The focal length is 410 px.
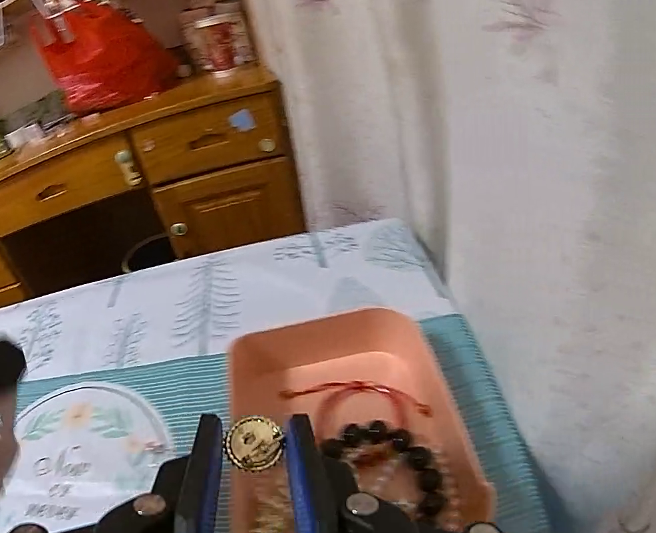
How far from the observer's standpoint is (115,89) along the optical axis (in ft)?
2.886

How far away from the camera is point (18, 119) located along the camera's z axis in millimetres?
1114

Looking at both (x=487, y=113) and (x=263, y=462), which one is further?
(x=487, y=113)

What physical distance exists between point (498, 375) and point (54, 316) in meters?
0.450

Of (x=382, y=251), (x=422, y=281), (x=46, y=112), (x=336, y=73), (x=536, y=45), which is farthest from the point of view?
(x=46, y=112)

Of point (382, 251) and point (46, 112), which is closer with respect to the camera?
point (382, 251)

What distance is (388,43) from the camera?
35.2 centimetres

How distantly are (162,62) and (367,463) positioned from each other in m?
1.105

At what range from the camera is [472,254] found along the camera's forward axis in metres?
0.284

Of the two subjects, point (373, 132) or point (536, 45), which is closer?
point (536, 45)

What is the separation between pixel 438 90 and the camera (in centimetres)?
35.9

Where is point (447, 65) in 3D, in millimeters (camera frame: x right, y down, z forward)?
(77, -122, 220)

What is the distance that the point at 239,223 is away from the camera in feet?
3.300

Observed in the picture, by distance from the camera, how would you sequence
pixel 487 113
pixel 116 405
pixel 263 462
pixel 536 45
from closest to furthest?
pixel 263 462, pixel 536 45, pixel 487 113, pixel 116 405

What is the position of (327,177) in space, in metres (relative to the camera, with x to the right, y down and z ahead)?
(0.001, -0.140, 0.634)

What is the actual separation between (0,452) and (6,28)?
1.281 meters

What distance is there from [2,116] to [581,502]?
1772mm

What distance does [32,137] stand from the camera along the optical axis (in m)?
0.913

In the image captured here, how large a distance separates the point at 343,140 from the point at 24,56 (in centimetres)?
126.6

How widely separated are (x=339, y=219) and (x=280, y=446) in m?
0.585

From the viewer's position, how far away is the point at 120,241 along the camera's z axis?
4.489 ft

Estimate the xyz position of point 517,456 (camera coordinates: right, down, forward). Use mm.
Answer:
(131, 118, 228)

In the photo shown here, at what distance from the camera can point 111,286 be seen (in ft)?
1.352
